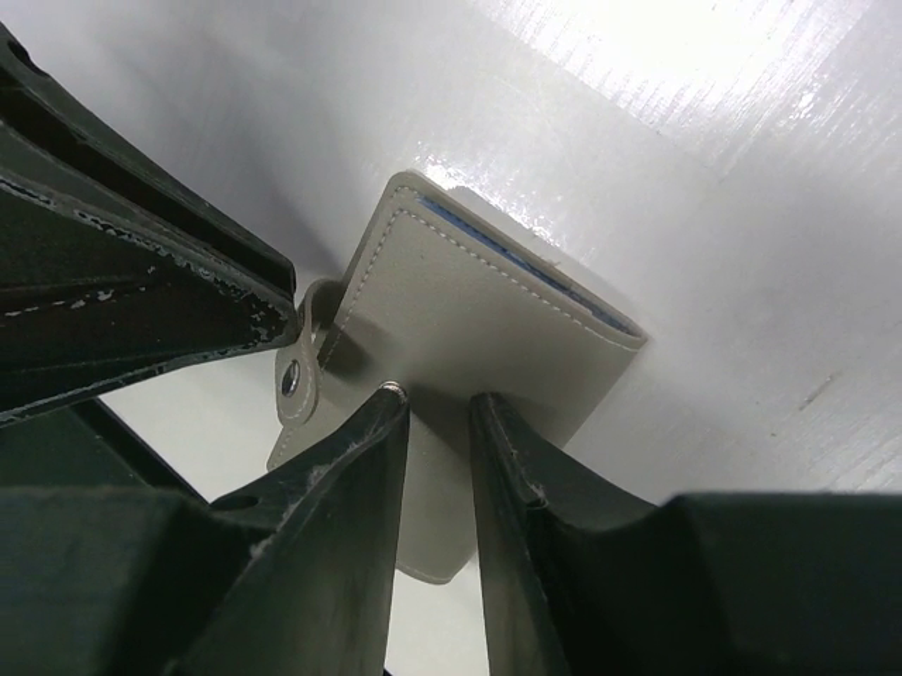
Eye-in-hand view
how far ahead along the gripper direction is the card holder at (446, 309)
approx. 0.012 meters
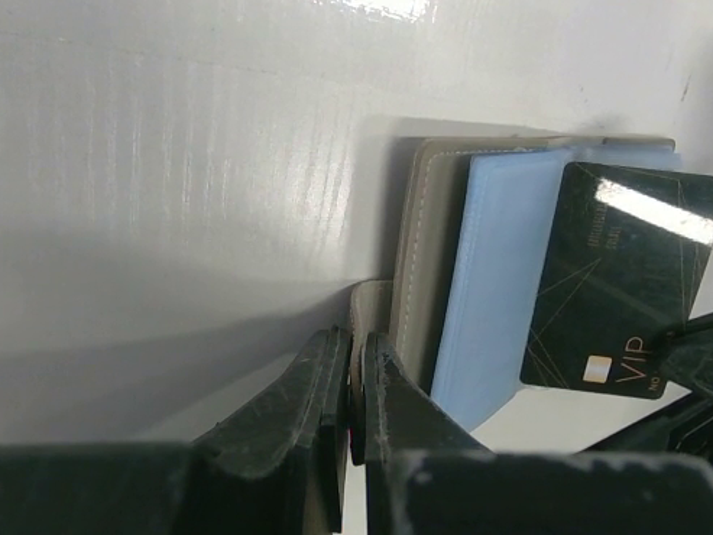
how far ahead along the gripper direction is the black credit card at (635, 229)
approx. 0.053 meters
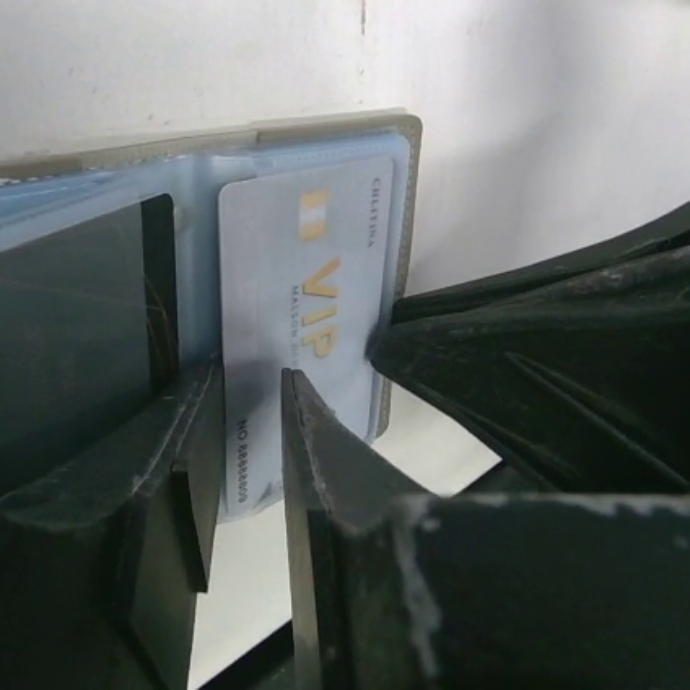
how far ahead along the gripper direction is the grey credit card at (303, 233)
approx. 0.023 meters
